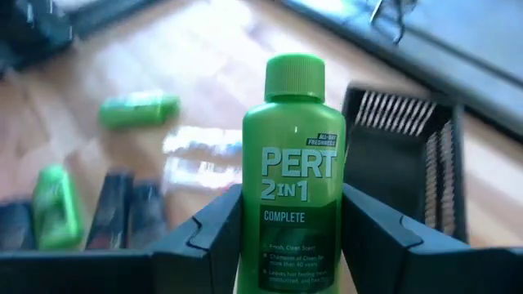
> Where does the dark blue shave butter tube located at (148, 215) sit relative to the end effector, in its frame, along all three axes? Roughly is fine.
Left by 5in / down by 4in / forward by 5in
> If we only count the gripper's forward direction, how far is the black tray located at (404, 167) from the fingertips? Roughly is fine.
About 7in
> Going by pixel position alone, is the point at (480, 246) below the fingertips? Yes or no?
Yes
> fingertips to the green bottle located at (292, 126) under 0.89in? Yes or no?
No
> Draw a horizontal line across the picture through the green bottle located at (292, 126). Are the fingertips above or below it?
Below
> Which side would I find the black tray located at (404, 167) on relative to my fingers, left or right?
Right
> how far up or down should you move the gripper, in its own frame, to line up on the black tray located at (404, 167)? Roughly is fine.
Down by 3in
